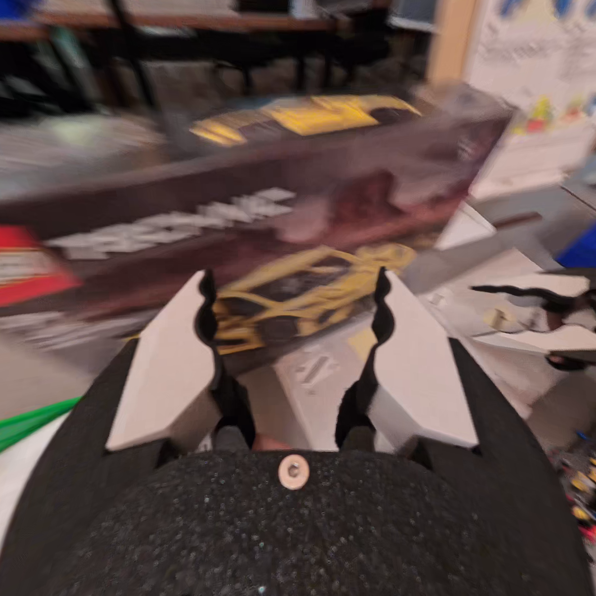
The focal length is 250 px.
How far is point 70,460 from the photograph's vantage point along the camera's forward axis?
0.180 feet

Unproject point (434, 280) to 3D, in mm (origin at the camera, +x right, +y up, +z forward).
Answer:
(239, 31, 439)

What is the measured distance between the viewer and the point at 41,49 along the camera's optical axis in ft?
5.010

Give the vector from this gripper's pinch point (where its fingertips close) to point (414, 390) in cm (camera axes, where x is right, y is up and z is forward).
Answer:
(3.3, -4.0, -8.3)

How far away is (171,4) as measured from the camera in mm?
1015

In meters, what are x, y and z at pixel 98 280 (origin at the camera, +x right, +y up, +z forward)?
(-0.112, 0.010, 0.140)

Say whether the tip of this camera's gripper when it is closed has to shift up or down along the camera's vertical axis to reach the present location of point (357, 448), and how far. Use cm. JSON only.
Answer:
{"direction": "down", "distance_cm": 4.9}

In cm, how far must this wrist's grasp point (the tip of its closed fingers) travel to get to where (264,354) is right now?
18.4

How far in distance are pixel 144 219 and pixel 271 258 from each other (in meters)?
0.084

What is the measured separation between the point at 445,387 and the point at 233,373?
283mm

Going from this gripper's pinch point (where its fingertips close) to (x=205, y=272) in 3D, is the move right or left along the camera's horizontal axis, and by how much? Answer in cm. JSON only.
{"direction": "left", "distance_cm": 4.8}

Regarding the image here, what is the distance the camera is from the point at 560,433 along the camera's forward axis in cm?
31.6

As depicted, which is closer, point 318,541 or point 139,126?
point 318,541

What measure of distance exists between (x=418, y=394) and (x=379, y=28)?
1.913 m

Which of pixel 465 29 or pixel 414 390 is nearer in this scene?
pixel 414 390

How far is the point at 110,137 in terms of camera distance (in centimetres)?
12.4

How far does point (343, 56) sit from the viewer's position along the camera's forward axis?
1.699 meters

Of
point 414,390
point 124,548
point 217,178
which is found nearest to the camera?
point 124,548

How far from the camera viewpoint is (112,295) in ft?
0.498

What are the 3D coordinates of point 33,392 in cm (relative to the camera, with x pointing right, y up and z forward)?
(-32.5, -11.6, 30.7)

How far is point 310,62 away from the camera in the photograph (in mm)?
2326

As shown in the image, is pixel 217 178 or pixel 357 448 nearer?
pixel 357 448

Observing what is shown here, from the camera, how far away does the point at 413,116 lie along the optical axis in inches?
6.68

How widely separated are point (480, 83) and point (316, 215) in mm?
295

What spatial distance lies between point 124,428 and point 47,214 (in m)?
0.105

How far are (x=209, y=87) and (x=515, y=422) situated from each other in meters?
3.268

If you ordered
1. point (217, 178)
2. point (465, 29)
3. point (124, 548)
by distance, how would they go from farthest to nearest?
point (465, 29)
point (217, 178)
point (124, 548)
